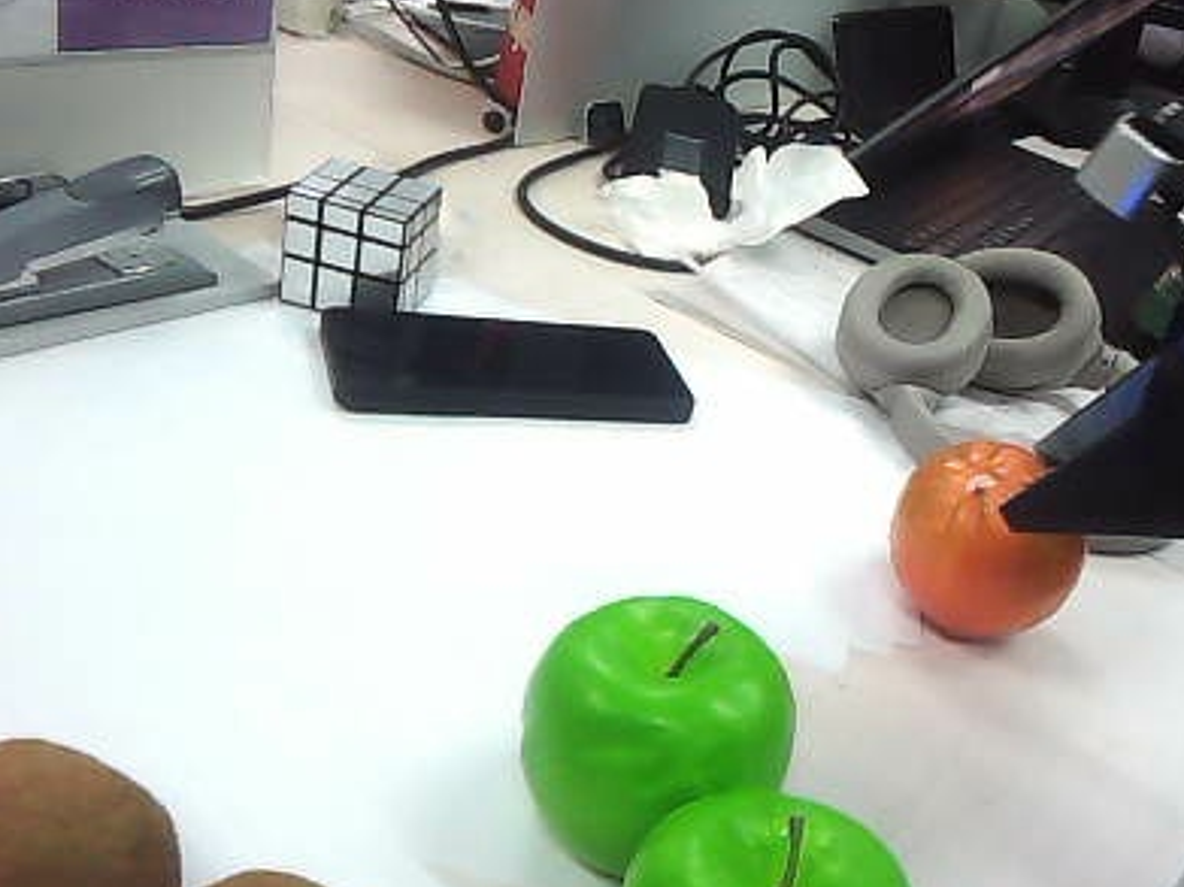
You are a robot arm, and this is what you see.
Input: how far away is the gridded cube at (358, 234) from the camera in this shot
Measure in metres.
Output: Around 0.646 m.
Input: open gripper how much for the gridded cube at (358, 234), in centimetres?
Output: Around 7.2 cm.
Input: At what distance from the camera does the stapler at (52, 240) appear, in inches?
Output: Around 23.1 in.
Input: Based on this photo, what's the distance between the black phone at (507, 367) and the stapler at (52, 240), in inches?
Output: Around 7.7 in.
